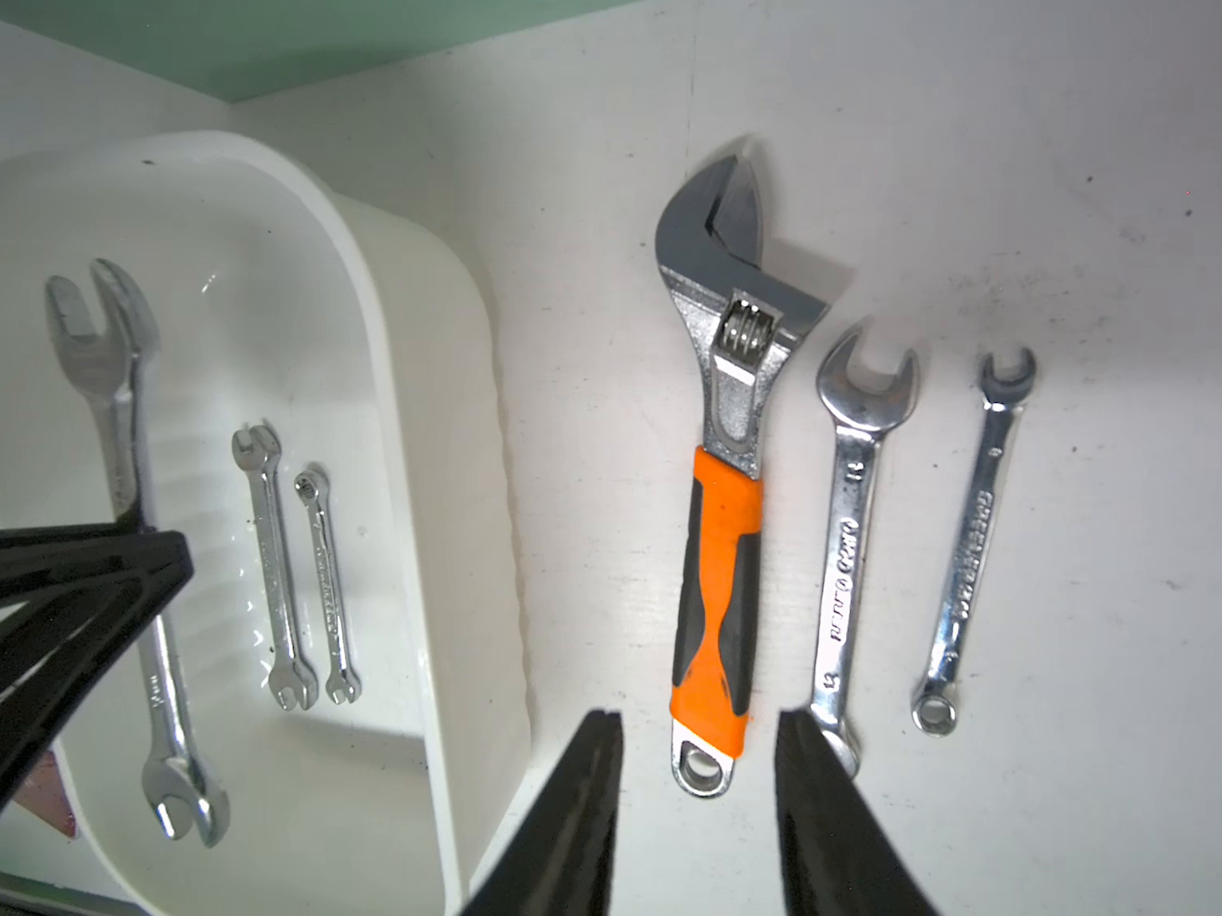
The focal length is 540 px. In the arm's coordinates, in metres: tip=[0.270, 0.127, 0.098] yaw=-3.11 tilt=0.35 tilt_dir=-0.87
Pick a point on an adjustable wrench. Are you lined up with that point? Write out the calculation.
Adjustable wrench: at (717, 471)
Where the gripper would land: (744, 555)
Offset right in the image ≈ -0.009 m
Offset up in the image ≈ 0.025 m
Image right, in the arm's axes = (cos(yaw), sin(yaw)) = (cos(-3.11), sin(-3.11)) = (-1.000, -0.032)
Image up, in the arm's axes = (-sin(yaw), cos(yaw)) = (0.032, -1.000)
Move = offset right × image right + offset up × image up = -0.009 × (-1.000, -0.032) + 0.025 × (0.032, -1.000) = (0.010, -0.025) m
Target = tip + move = (0.270, 0.127) + (0.010, -0.025) = (0.280, 0.102) m
Length of the move = √(0.010² + (-0.025)²) = 0.027 m
Lined up (within 0.02 m)? 0.027 ≥ 0.02, so no
